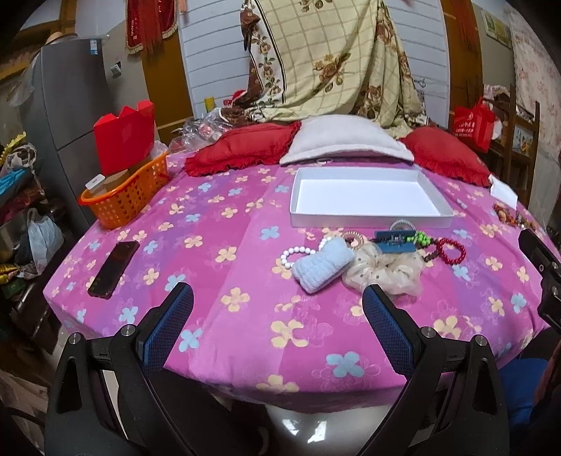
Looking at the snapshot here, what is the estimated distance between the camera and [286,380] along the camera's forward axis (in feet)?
0.643

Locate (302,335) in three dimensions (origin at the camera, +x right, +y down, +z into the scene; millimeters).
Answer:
(31, 128, 239)

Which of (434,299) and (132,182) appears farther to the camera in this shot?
(132,182)

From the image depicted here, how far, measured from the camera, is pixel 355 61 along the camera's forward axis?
81.0 centimetres

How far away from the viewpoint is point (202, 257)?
14.55 inches

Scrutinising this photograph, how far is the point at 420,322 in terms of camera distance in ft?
0.711

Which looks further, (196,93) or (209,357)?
(196,93)

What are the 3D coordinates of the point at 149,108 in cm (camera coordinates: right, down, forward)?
(-36.8, -34.8, 46.8)

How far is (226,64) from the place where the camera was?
3.418 ft

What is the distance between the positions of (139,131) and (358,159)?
0.671 meters

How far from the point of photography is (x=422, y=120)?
0.950m

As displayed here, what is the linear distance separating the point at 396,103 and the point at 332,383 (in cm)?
128.7

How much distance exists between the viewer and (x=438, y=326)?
20.4cm

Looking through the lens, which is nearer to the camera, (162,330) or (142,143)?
(162,330)

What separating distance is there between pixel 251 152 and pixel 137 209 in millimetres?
401

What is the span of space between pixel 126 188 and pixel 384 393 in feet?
2.157

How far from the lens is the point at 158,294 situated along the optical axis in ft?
1.007

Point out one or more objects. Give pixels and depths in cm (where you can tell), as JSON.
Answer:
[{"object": "white bead bracelet", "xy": [295, 254]}, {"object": "black phone", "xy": [114, 268], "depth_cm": 35.4}, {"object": "cream scrunchie", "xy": [382, 270], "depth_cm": 24.8}, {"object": "shallow white box", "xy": [365, 195], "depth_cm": 46.3}, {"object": "light blue knitted band", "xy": [323, 268]}, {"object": "orange basket", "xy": [126, 196], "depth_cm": 46.8}]
